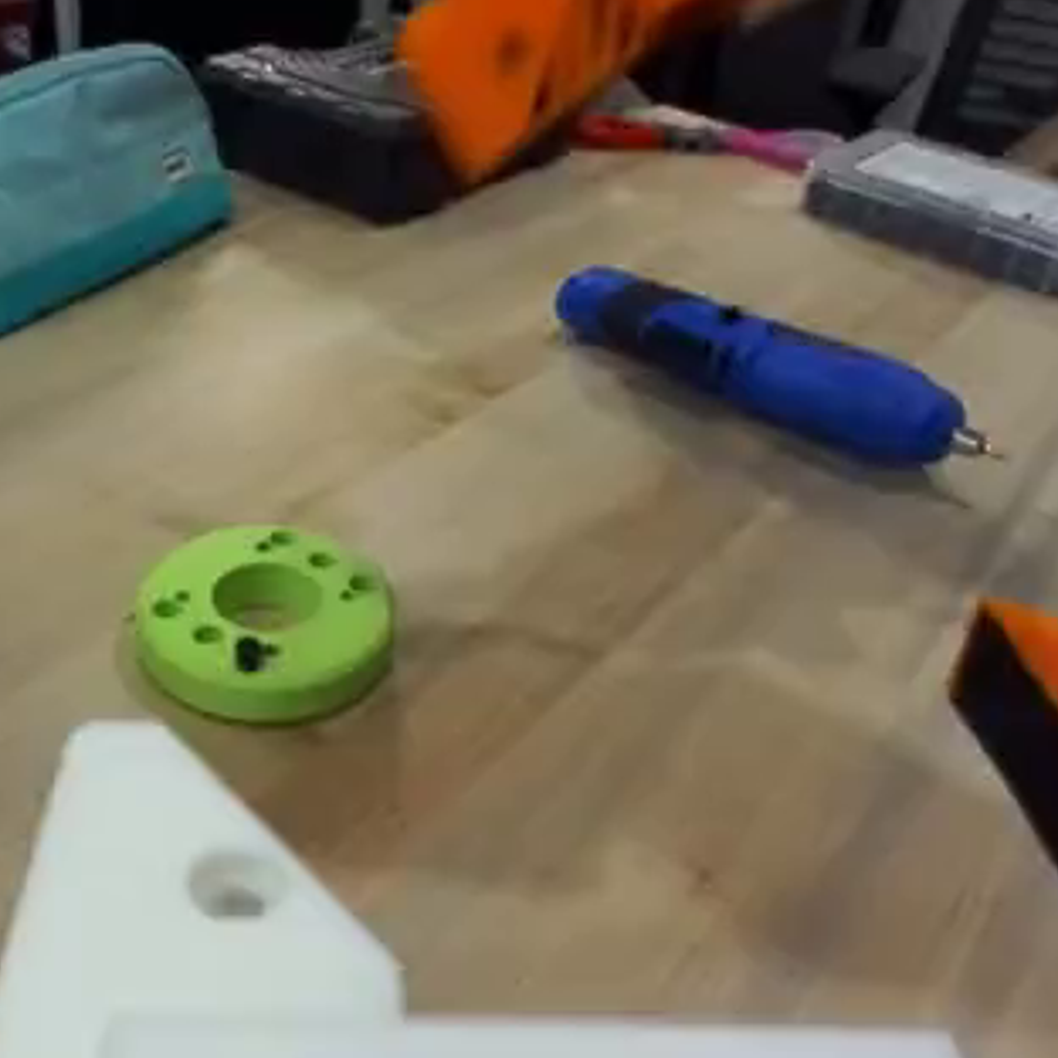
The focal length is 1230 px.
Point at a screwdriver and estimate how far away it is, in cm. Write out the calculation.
Location: (808, 384)
Endpoints: (562, 283), (997, 457)
Size in the image = √((997 − 562)² + (457 − 283)²) = 469 px
Actual size ≈ 22.7 cm
Distance from the camera = focal length × actual size / size in the image = 1230 × 22.7 / 469 = 59.5 cm
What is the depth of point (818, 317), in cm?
70.4
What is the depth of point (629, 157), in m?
0.896
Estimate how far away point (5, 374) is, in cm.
56.5
